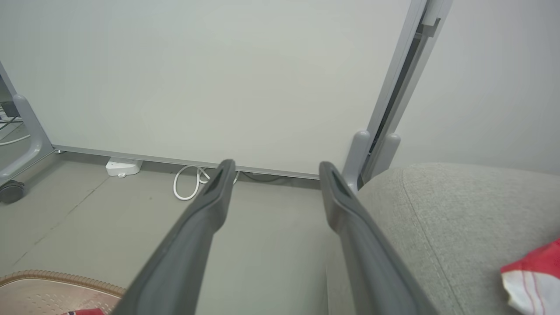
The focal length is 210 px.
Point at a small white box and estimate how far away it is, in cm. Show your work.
Pixel: (121, 166)
Opposite edges: (106, 166), (139, 170)
Apparent span = √((139 - 106)² + (170 - 166)²) = 33 px
Actual span ≈ 10.0 cm
Distance from the camera = focal length · actual span / apparent span = 210 · 10.0 / 33 = 63.6 cm
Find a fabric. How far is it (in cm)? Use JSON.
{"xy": [463, 217], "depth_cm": 19.3}
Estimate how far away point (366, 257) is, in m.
0.062
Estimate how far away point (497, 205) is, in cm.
19.8
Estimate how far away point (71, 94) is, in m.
0.545
